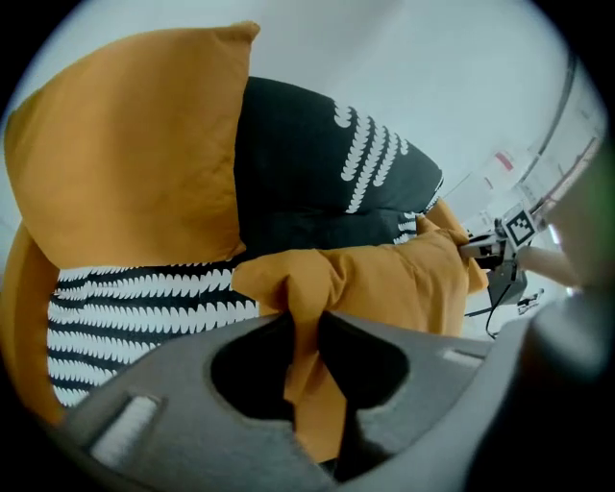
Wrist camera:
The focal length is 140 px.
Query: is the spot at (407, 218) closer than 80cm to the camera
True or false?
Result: True
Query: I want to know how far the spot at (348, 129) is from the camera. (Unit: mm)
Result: 279mm
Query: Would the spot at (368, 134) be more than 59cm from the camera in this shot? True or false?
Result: False
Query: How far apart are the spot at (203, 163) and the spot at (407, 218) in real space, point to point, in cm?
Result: 76.9cm
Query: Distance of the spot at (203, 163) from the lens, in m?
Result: 0.138m
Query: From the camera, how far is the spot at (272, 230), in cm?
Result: 34.0cm
